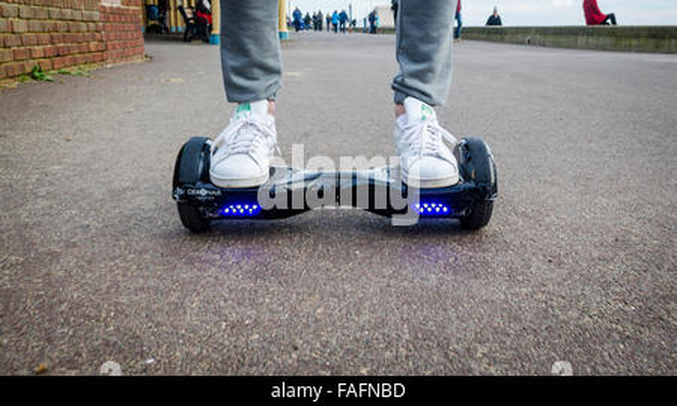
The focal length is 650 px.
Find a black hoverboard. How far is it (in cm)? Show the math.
Location: (336, 191)
Edge pixels: (173, 191), (495, 191)
Size in pixels = 495 - 173 = 322 px
Physical size ≈ 58.1 cm
Depth = focal length × physical size / size in pixels = 650 × 58.1 / 322 = 117.3 cm
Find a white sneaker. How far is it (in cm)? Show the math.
Location: (425, 148)
Edge pixels: (408, 98), (437, 187)
Size in pixels = √((437 - 408)² + (187 - 98)²) = 94 px
Physical size ≈ 17.6 cm
Depth = focal length × physical size / size in pixels = 650 × 17.6 / 94 = 121.7 cm
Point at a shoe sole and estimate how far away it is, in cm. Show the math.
Location: (238, 182)
Edge pixels: (212, 182), (267, 181)
Size in pixels = √((267 - 212)² + (182 - 181)²) = 55 px
Physical size ≈ 9.7 cm
Depth = focal length × physical size / size in pixels = 650 × 9.7 / 55 = 114.6 cm
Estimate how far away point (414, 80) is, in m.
1.303
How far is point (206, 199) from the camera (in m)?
1.154
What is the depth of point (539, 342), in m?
0.901
